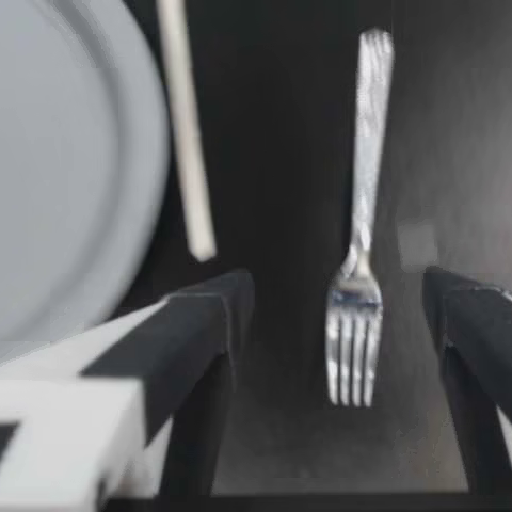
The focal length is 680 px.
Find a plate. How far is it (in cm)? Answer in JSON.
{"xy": [75, 152], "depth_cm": 32.9}
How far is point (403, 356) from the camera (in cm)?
34.5
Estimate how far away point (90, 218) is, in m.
0.331
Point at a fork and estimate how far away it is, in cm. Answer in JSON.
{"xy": [355, 298], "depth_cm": 33.9}
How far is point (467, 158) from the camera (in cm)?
33.9
